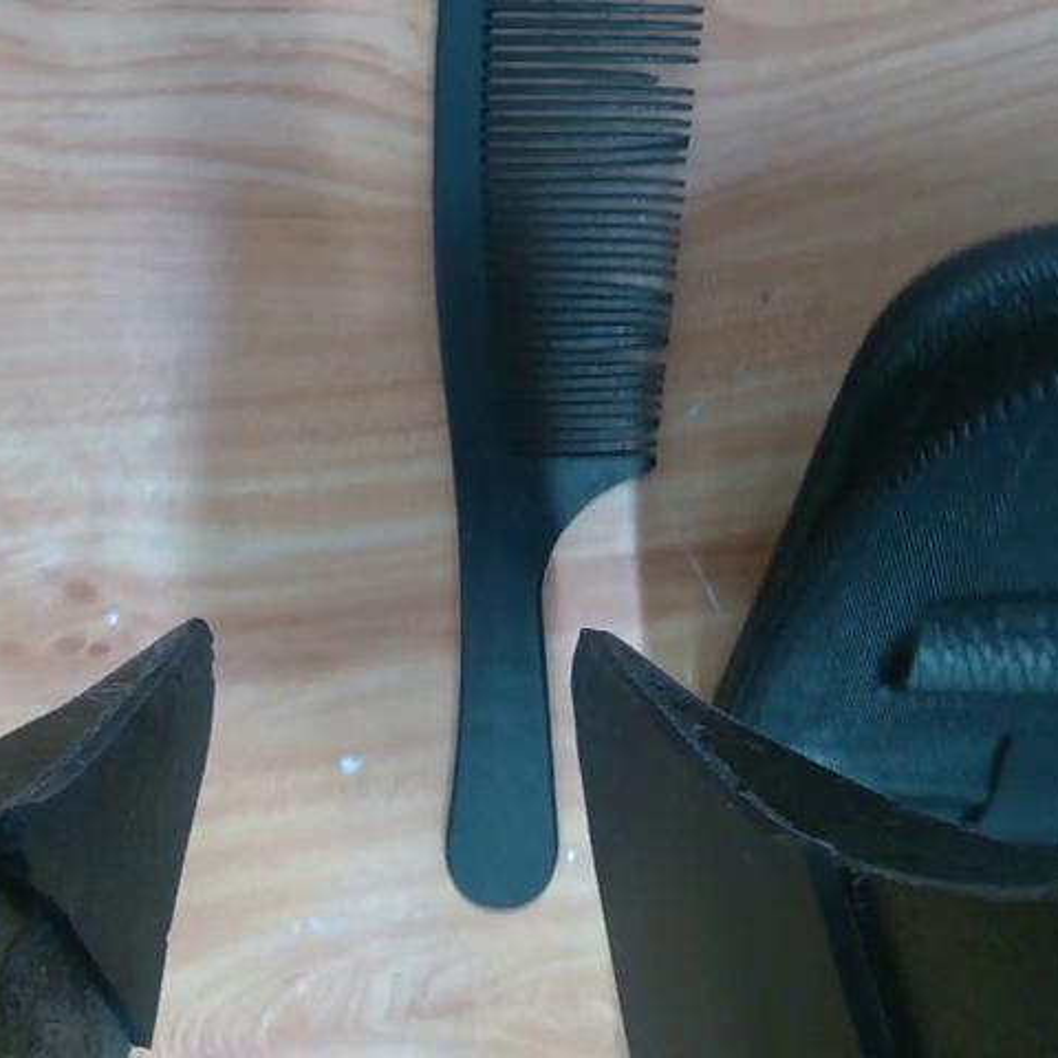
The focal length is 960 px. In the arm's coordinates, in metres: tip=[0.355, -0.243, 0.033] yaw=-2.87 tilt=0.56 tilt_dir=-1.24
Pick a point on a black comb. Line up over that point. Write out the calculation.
Black comb: pixel (560, 120)
Going straight down, the gripper lands at: (395, 606)
Gap right in the picture ≈ 0.023 m
Gap up in the picture ≈ 0.078 m
Picture right, in the arm's axes = (cos(yaw), sin(yaw)) = (cos(-2.87), sin(-2.87)) = (-0.963, -0.268)
Picture up, in the arm's axes = (-sin(yaw), cos(yaw)) = (0.268, -0.963)
Move = gap right · picture right + gap up · picture up = 0.023 · (-0.963, -0.268) + 0.078 · (0.268, -0.963) = (-0.001, -0.081) m
New position = tip + move = (0.355, -0.243) + (-0.001, -0.081) = (0.354, -0.324) m
Length of the move = √((-0.001)² + (-0.081)²) = 0.081 m
Lined up already (within 0.02 m)? 0.081 ≥ 0.02, so no
